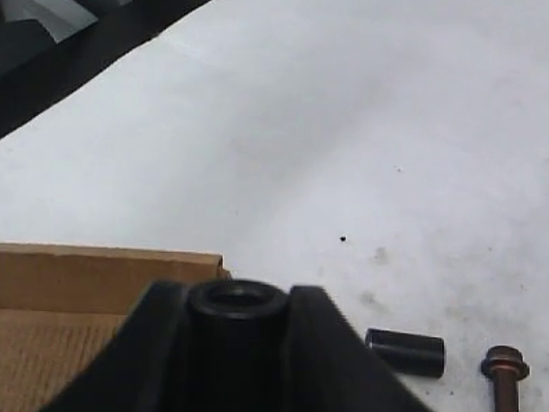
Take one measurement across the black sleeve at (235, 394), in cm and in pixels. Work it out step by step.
True size ≈ 1.6 cm
Endpoints: (185, 392), (284, 396)
Size in the image = √((284 - 185)² + (396 - 392)²) = 99 px
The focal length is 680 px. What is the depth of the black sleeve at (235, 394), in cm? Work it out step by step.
Depth = focal length × true size / size in the image = 680 × 1.6 / 99 = 11.0 cm
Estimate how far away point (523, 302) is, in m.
0.330
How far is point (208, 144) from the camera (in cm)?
42.0
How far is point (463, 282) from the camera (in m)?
0.340
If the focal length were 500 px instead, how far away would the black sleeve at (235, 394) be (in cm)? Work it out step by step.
Depth = focal length × true size / size in the image = 500 × 1.6 / 99 = 8.1 cm
